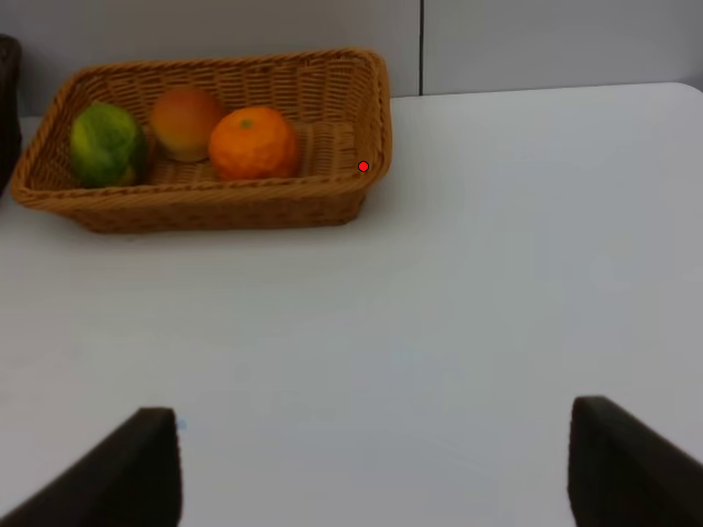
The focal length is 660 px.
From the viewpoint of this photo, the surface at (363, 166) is 0.540 m away.
